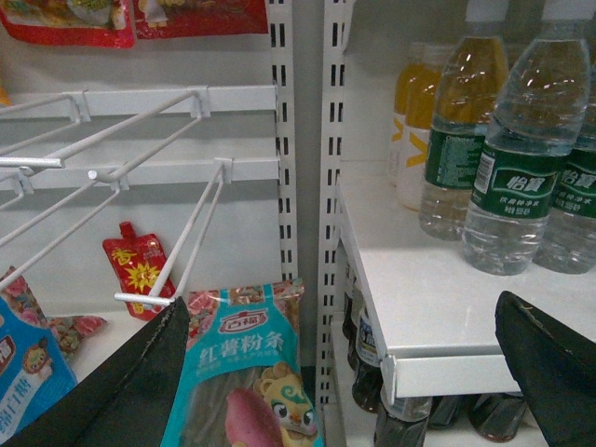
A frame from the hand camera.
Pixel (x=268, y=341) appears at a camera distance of 528 mm.
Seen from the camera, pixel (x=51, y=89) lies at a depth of 457 mm.
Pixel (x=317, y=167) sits 575 mm from the camera.
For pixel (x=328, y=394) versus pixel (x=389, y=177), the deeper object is pixel (x=328, y=394).
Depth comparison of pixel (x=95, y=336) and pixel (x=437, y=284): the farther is pixel (x=95, y=336).
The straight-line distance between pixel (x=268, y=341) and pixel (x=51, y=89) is 427 mm.
